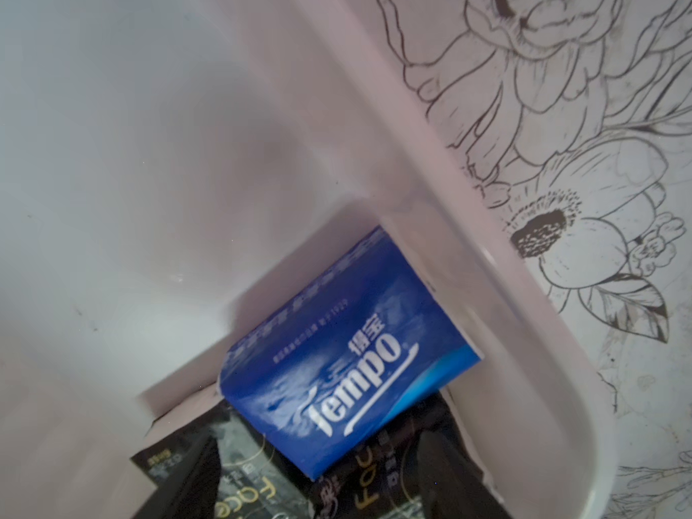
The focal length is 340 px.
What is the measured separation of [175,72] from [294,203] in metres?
0.054

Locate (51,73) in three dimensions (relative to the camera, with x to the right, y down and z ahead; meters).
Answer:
(-0.093, -0.055, 0.100)

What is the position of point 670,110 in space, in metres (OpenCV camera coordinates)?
(0.115, -0.050, 0.131)

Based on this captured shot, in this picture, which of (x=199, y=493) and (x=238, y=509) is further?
(x=238, y=509)

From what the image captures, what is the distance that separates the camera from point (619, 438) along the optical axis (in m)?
0.178

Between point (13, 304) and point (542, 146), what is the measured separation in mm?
203

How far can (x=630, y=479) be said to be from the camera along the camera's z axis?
0.615ft

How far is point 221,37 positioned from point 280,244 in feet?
0.213

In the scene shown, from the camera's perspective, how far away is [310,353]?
108 millimetres

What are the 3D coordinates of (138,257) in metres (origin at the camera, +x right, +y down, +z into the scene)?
(-0.076, -0.001, 0.119)

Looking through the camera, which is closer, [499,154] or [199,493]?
[199,493]

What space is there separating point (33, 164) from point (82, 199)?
0.018 meters

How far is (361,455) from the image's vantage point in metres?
0.124

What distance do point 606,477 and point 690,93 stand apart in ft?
0.416

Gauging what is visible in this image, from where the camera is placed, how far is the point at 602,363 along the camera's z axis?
0.534ft

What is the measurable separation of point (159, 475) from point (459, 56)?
175 millimetres

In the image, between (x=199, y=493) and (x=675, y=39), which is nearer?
(x=199, y=493)

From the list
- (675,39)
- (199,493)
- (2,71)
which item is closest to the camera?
(199,493)

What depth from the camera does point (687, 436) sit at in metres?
0.183

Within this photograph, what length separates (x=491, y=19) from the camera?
0.115 meters

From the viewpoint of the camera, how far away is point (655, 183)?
5.48 inches

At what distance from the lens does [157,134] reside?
109 mm

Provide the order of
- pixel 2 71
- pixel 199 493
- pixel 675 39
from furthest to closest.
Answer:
pixel 675 39 → pixel 2 71 → pixel 199 493
